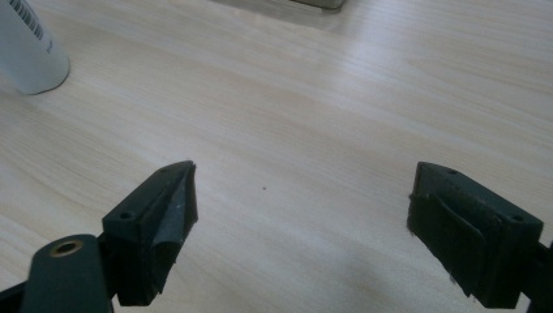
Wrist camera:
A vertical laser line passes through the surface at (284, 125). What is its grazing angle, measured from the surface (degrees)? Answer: 90
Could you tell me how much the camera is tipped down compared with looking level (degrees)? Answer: 57
